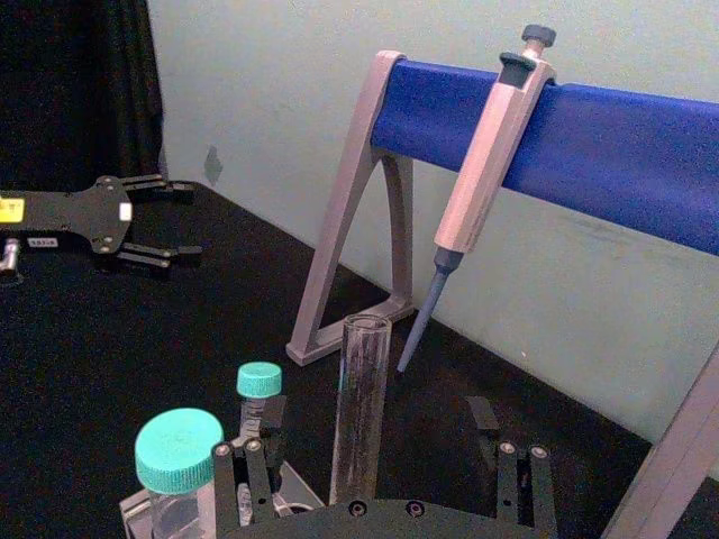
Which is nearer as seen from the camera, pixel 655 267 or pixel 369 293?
pixel 655 267

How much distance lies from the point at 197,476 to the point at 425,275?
1.223 feet

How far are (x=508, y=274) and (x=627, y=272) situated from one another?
105 millimetres

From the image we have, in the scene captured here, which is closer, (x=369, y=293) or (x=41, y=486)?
(x=41, y=486)

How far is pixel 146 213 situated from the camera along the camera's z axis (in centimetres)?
70.2

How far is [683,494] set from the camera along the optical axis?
21.9 centimetres

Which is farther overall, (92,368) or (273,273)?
(273,273)

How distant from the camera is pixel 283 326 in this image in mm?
469

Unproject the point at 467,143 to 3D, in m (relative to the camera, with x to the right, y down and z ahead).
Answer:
(0.075, -0.085, 0.297)

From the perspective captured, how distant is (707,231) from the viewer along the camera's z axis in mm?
213

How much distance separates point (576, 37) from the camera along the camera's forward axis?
0.343 m

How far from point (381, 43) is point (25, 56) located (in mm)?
651

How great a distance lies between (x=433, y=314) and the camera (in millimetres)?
515

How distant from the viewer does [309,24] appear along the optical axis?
54.2cm

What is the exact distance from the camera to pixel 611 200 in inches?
9.47

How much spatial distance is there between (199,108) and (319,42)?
0.342 metres

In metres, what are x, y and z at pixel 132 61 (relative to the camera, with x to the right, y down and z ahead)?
(-0.424, -0.394, 0.826)

